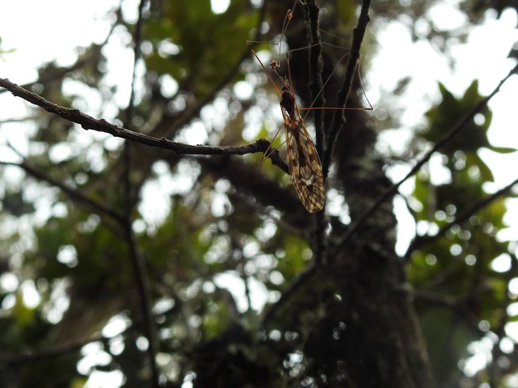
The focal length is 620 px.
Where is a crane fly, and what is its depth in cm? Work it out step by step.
Location: (299, 135)
Endpoints: (288, 10), (315, 211)
Size in the image = √((315 - 288)² + (211 - 10)²) = 203 px
Physical size ≈ 3.3 cm
Depth = focal length · physical size / size in the image = 620 · 3.3 / 203 = 10.1 cm
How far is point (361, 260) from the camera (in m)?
0.127
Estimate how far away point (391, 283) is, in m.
0.125
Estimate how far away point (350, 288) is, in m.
0.126
